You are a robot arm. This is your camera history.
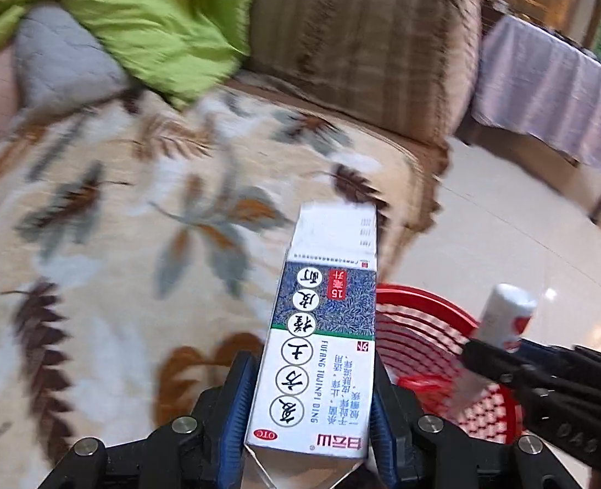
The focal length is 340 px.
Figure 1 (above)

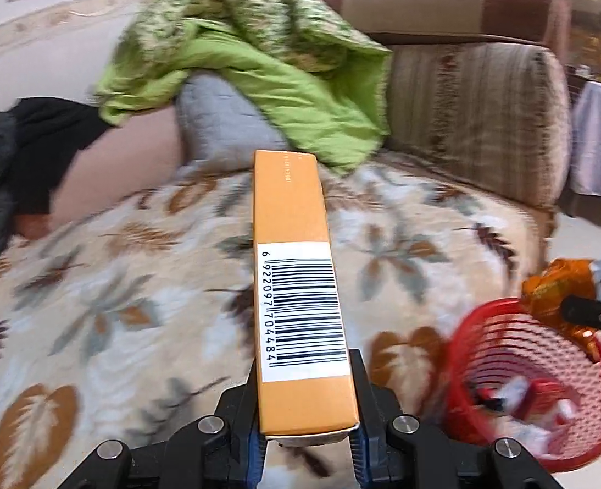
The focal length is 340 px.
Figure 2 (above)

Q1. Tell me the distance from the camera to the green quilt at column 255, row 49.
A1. 77.1cm

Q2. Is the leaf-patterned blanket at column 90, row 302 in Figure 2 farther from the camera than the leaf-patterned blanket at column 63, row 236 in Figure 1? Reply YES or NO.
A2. YES

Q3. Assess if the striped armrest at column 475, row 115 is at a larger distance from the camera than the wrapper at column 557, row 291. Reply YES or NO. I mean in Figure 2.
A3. YES

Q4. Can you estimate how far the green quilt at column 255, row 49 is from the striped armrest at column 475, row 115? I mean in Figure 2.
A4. 55.8cm

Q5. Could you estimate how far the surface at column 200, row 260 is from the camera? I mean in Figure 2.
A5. 44.6cm

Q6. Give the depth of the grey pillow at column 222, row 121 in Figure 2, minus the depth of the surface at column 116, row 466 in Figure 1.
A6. 66.0cm

